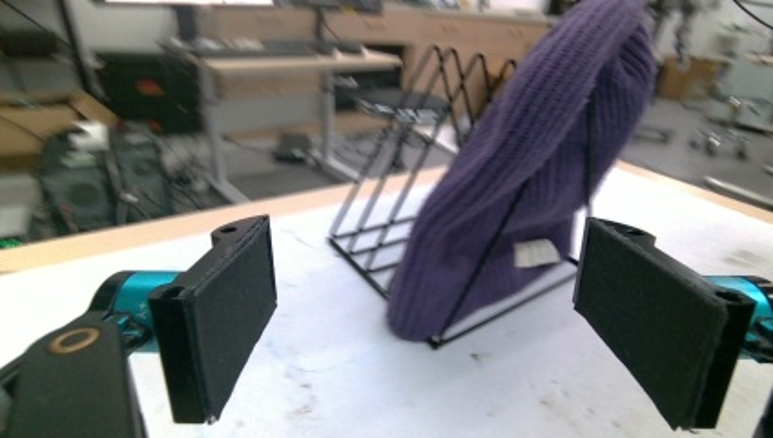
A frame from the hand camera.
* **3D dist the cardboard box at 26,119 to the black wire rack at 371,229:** 2.26 m.
